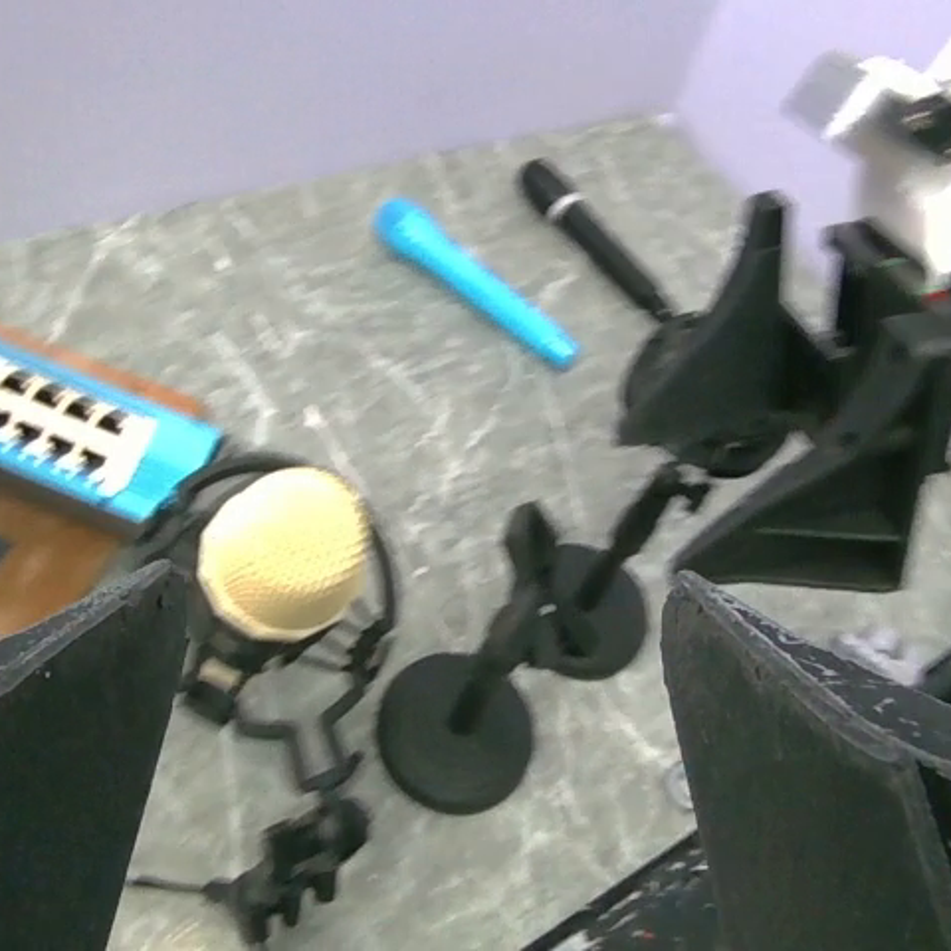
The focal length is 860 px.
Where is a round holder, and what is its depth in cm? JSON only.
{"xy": [458, 771], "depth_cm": 56.2}
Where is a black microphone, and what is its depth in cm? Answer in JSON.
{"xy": [545, 187], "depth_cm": 89.6}
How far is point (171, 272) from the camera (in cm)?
77.3
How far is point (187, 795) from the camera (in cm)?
53.4
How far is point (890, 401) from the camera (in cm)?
26.2
